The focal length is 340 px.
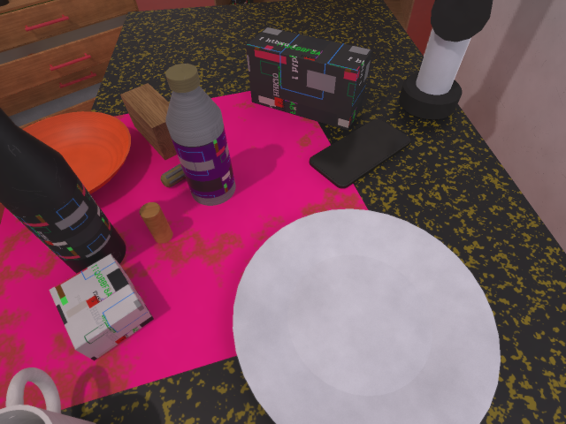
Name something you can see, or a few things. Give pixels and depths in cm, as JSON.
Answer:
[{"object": "box", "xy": [100, 307], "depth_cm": 32.0}, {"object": "cylinder", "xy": [156, 223], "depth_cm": 37.6}, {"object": "block", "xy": [150, 117], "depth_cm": 46.2}]

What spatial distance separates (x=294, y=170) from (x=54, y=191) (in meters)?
0.284

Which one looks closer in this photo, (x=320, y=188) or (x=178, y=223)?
(x=178, y=223)

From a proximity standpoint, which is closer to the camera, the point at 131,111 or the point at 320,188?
the point at 320,188

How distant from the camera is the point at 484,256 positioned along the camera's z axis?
1.269ft

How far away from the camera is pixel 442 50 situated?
1.537ft

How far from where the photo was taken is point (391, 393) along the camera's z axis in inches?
11.82

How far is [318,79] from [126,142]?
28.6 cm

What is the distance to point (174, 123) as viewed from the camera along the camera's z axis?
348mm

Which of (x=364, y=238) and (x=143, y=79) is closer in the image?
(x=364, y=238)

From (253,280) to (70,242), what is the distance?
0.180 m

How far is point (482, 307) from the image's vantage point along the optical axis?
32.9cm

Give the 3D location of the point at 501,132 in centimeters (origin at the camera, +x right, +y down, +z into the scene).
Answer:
(45.4, -16.6, 71.0)

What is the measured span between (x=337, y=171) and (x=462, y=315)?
0.226m

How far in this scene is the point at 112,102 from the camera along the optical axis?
1.919 feet

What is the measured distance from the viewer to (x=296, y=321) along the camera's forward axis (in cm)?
34.2

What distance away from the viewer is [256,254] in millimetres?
370

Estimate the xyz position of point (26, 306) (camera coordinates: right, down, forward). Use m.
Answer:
(-0.272, 0.100, 0.363)
